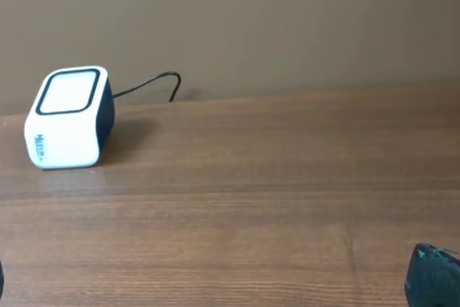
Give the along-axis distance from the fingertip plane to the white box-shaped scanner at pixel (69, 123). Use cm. 36 cm
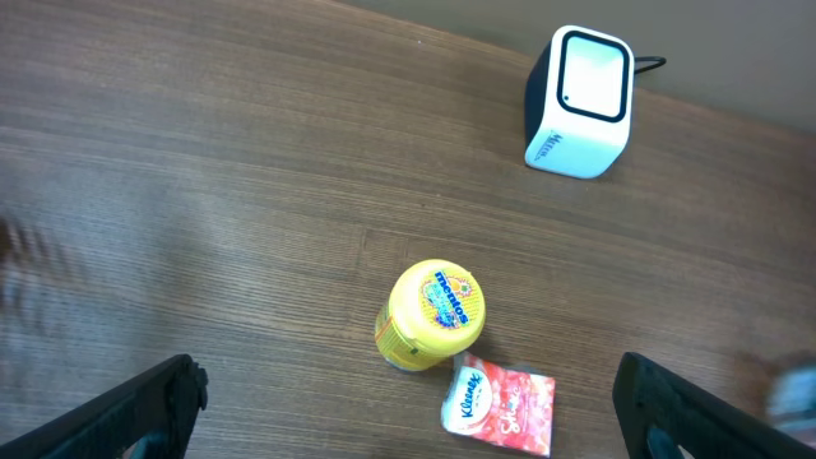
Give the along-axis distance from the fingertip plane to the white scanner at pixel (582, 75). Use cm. 34 cm
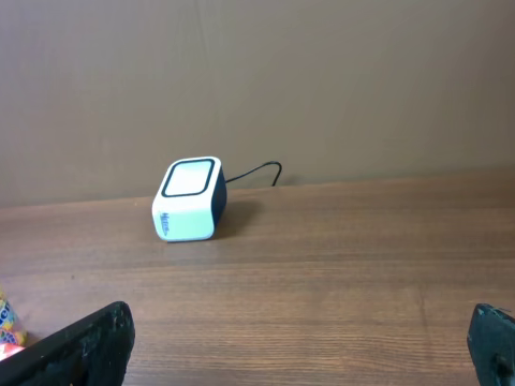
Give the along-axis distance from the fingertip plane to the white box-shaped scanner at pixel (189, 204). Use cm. 36 cm
